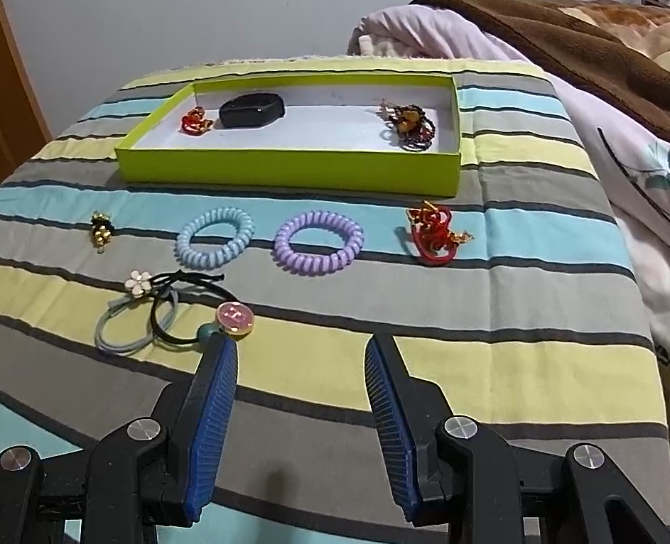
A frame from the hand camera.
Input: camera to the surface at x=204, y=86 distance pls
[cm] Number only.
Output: 42.9
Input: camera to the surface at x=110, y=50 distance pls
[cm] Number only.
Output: 115.1
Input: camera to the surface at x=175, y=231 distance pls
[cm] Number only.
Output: 29.5
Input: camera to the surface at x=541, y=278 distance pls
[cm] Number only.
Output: 23.2
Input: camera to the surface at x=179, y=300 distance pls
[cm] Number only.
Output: 24.7
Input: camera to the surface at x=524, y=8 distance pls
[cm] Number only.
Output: 64.4
